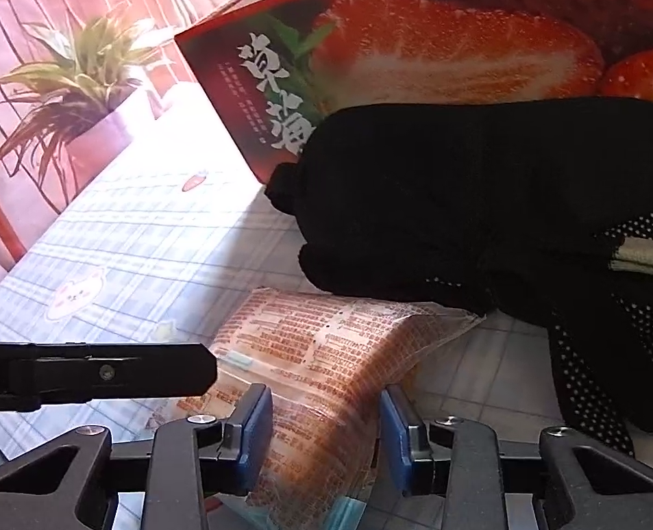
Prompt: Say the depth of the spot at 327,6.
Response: About 240 millimeters

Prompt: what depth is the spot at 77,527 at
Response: About 57 millimeters

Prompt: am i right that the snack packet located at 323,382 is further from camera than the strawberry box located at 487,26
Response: No

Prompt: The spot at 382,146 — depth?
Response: About 260 millimeters

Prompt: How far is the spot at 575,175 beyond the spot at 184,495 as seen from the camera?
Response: About 137 millimeters

